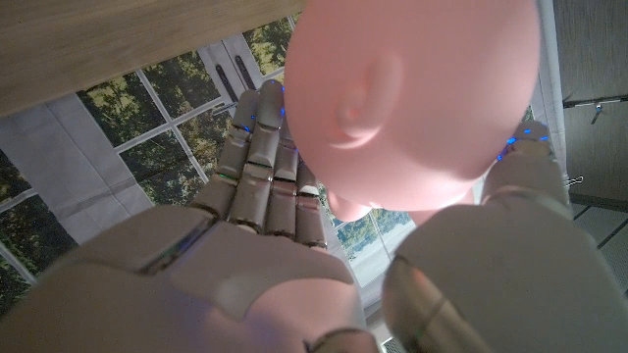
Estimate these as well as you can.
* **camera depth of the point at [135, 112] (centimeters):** 44.4
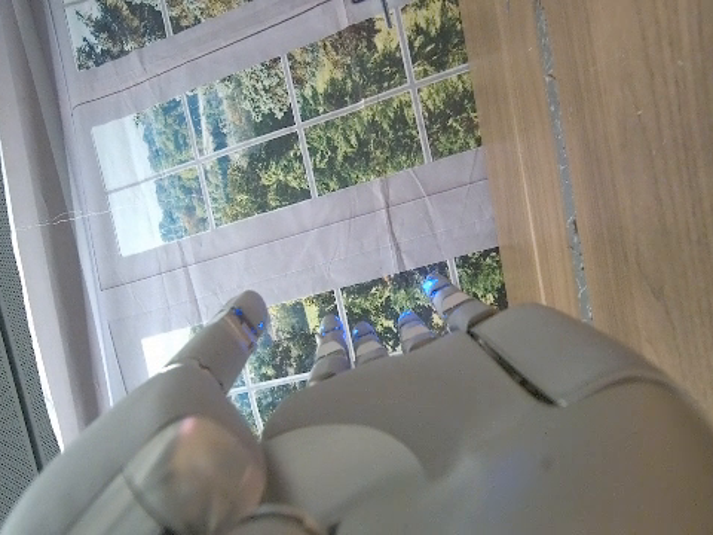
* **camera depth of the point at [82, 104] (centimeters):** 64.5
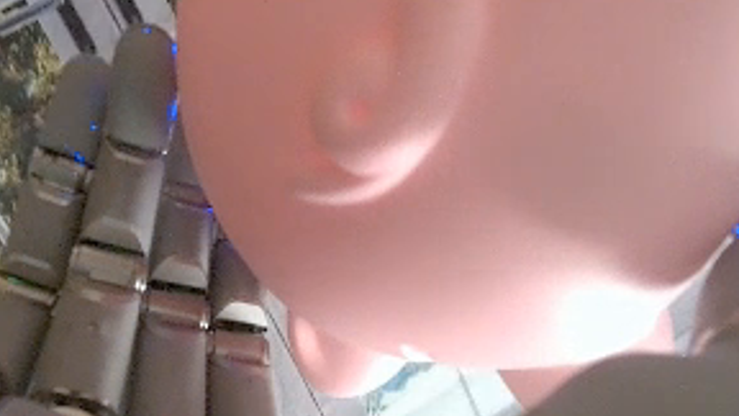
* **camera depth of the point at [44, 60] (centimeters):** 45.3
